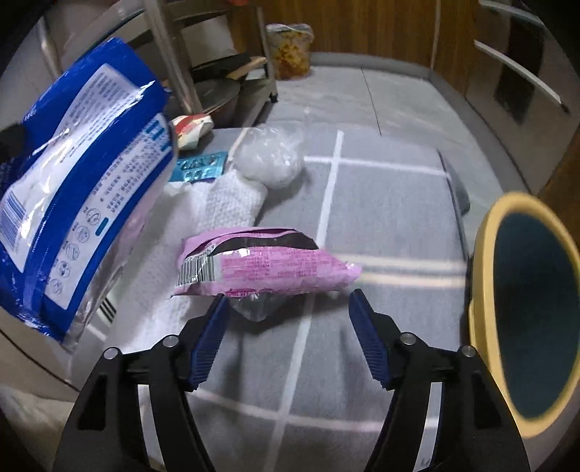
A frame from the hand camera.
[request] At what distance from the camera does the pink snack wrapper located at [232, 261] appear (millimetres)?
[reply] Roughly 123 millimetres
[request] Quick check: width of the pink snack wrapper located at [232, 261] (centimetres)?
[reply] Roughly 3.9 centimetres
